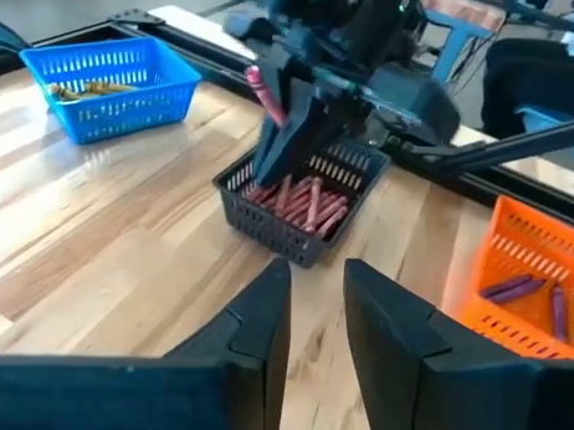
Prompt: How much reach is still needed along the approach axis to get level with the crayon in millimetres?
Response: 176mm

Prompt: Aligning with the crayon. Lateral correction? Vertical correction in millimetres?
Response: left 31mm, up 44mm

